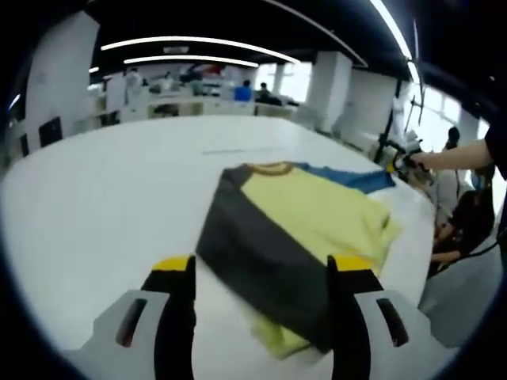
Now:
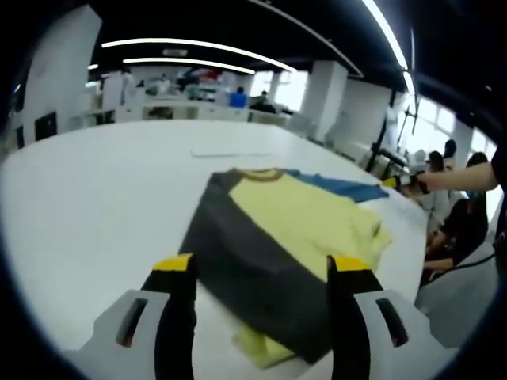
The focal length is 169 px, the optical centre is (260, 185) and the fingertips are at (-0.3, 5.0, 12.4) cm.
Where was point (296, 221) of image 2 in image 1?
[308, 214]
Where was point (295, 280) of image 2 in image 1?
[309, 273]
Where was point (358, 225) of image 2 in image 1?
[368, 217]
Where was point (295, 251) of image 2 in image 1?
[308, 244]
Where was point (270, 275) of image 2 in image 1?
[284, 268]
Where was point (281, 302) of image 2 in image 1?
[296, 293]
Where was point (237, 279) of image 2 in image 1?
[253, 273]
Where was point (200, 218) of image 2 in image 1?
[214, 215]
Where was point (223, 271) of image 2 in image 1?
[239, 266]
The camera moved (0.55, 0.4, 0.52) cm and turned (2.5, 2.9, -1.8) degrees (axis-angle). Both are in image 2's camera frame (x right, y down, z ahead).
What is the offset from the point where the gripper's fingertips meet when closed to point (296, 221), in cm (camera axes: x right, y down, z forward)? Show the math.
In image 1: (308, 214)
Lens distortion: small
Corrected for the turn = (308, 214) rotated by (-2.5, -2.9, 1.8) degrees = (298, 223)
Parallax in x = 298 - 296 = 2 px, too small to triangulate
Depth ≈ 27.4 cm
Right of the camera ≈ 6.1 cm
Down from the camera ≈ 6.0 cm
From the fingertips = (right, down, depth) - fingertips = (6.1, 6.0, 27.4) - (-0.3, 5.0, 12.4) = (6.4, 1.0, 15.0) cm
Between the fingers? no
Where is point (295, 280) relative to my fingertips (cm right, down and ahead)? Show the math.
In image 1: (309, 273)
Lens distortion: too large to triangulate
Depth ≈ 16.9 cm
Right of the camera ≈ 4.0 cm
Down from the camera ≈ 10.9 cm
From the fingertips = (right, down, depth) - fingertips = (4.0, 10.9, 16.9) - (-0.3, 5.0, 12.4) = (4.3, 5.9, 4.5) cm
Between the fingers? no
